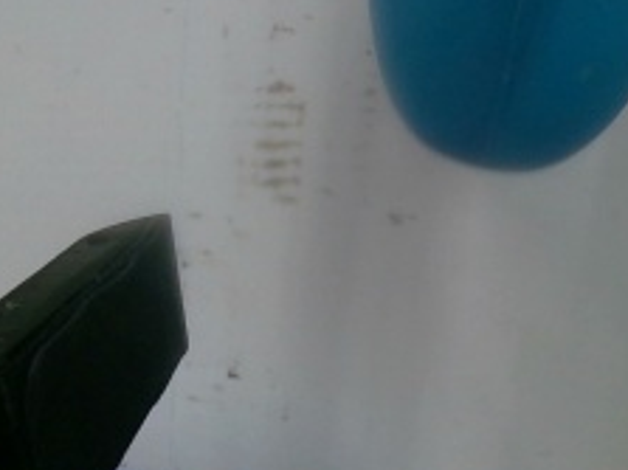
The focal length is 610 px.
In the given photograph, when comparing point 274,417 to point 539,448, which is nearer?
point 539,448

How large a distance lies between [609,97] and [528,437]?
0.304m

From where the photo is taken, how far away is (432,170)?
347 millimetres

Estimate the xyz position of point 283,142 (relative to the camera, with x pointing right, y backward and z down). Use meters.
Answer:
(-0.017, -0.370, -0.056)

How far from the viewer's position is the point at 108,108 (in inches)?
15.71

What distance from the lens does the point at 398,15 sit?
0.094m

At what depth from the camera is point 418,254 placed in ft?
1.166

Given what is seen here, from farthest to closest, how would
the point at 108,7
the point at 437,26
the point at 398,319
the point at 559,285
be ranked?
the point at 108,7 → the point at 398,319 → the point at 559,285 → the point at 437,26

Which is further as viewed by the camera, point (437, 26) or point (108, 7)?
point (108, 7)

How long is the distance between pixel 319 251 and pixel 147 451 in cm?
17.9

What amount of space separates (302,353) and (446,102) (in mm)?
302

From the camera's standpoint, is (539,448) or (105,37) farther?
(105,37)

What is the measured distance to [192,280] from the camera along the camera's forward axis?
0.397 metres

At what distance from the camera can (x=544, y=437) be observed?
1.141ft

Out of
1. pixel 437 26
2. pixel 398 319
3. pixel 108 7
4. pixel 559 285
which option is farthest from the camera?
pixel 108 7

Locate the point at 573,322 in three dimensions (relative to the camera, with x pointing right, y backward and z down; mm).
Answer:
(148, -335, 50)

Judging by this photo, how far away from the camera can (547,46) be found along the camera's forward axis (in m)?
0.084

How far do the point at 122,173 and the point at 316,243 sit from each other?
5.20 inches

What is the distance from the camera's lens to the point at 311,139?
1.197 ft

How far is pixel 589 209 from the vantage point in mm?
325

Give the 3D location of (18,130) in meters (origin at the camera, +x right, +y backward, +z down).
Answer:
(-0.188, -0.419, -0.067)

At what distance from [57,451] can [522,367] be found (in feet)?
1.042

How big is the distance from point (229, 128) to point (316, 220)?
0.254ft
